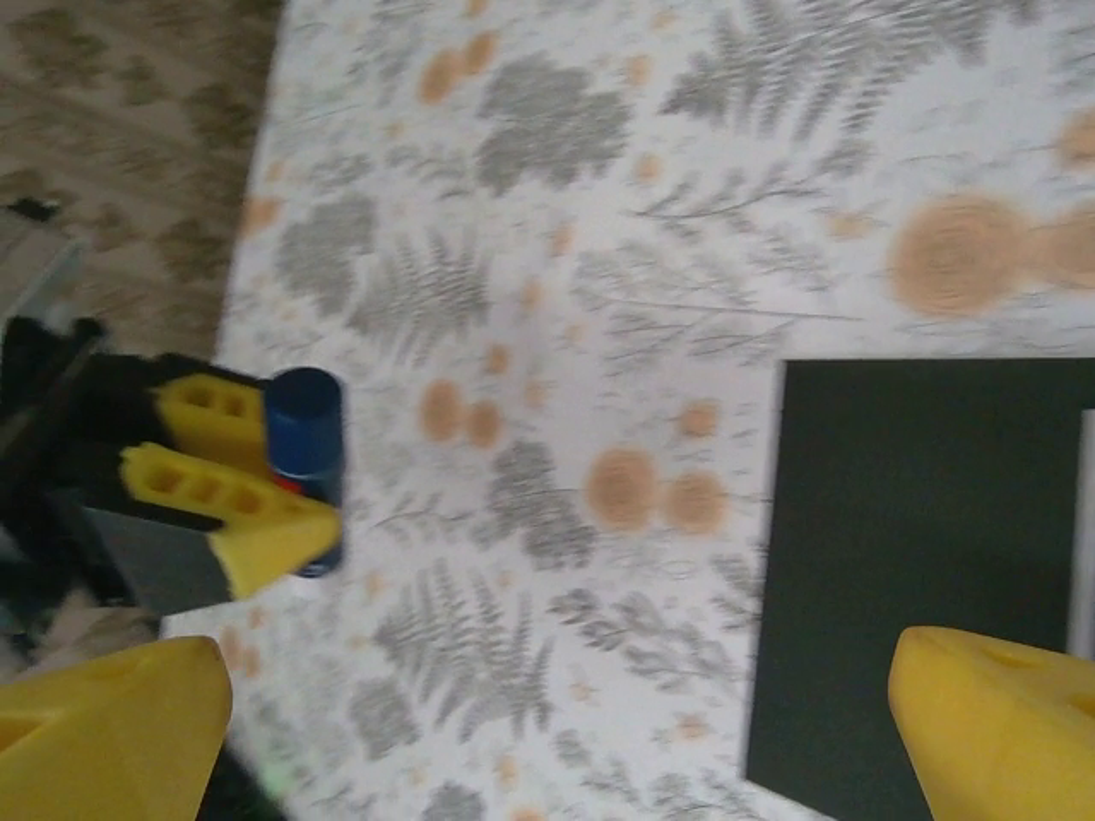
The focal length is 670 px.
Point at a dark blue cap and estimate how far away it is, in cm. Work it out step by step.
Position in the image: (301, 397)
Opposite edges: (301, 368), (305, 477)
Apparent size = sqrt((305 - 301)^2 + (477 - 368)^2) = 109 px
Physical size: about 3.4 cm
Distance = focal length * physical size / apparent size = 670 * 3.4 / 109 = 20.9 cm
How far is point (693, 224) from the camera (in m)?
0.321
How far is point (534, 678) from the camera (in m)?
0.353
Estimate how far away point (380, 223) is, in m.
0.496
